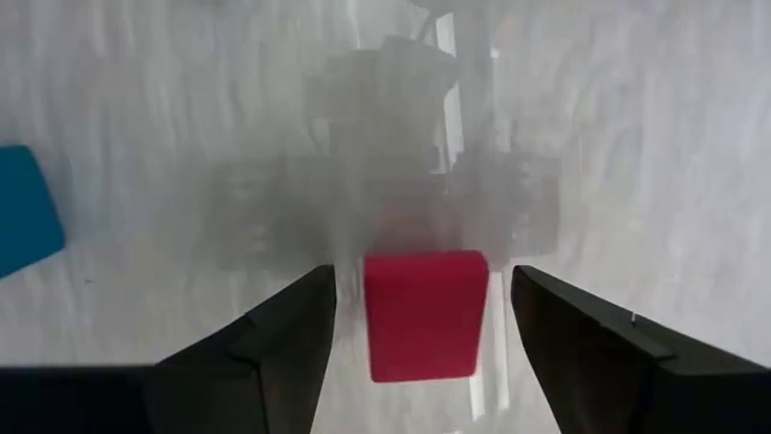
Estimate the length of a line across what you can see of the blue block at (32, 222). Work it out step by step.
Real size ≈ 3.0 cm
Edges: (32, 156), (32, 263)
Size in the image = 263 - 156 = 107 px
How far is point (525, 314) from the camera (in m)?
0.098
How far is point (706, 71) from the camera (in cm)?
10.9
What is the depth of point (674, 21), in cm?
10.5
